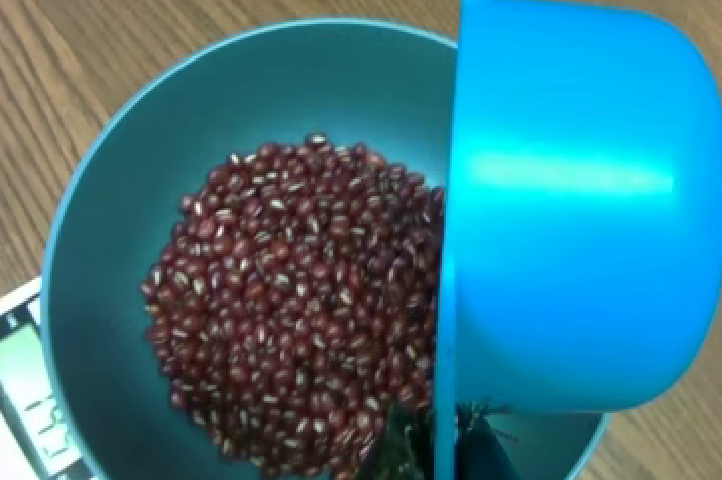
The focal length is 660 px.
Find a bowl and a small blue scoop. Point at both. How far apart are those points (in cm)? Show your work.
Bowl: at (343, 77), depth ≈ 23.2 cm
Small blue scoop: at (589, 152), depth ≈ 9.8 cm
Offset across the image ≈ 7.0 cm
Depth offset = 23.2 - 9.8 = 13.4 cm
Straight-line distance = sqrt(offset across the image^2 + depth offset^2) = sqrt(7.0^2 + 13.4^2) = 15.1 cm
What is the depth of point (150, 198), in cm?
21.4
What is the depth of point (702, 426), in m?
0.31
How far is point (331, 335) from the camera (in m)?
0.22
